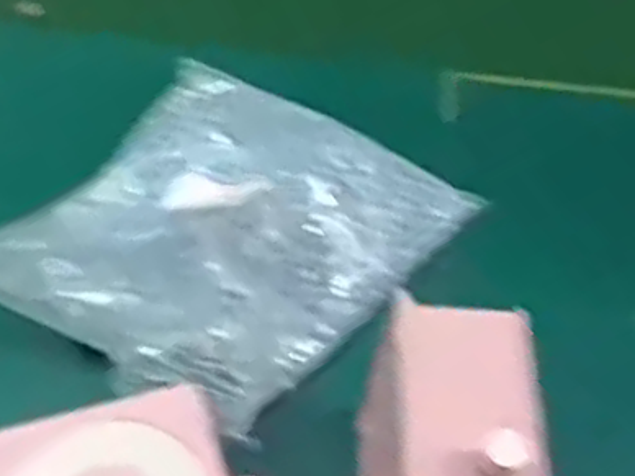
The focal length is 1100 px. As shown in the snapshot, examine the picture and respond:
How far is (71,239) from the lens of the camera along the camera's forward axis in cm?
53.7

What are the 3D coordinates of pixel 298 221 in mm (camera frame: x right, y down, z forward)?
(-10, -9, 564)

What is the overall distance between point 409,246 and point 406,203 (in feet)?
0.079

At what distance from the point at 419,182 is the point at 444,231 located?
0.102 feet

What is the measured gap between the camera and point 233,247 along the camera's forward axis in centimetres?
55.2

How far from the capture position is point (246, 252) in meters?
0.554

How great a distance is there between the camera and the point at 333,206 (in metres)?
0.569

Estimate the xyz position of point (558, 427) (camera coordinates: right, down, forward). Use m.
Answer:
(0.132, 0.103, 0.611)

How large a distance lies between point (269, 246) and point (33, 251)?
0.116 metres

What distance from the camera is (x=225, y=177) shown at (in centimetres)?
57.4

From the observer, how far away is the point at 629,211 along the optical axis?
0.641 m

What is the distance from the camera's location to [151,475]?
0.468 metres

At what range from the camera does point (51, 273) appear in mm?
535

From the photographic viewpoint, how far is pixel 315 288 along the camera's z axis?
0.563 meters

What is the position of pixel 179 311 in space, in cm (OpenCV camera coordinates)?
(-6.8, 3.6, 54.2)
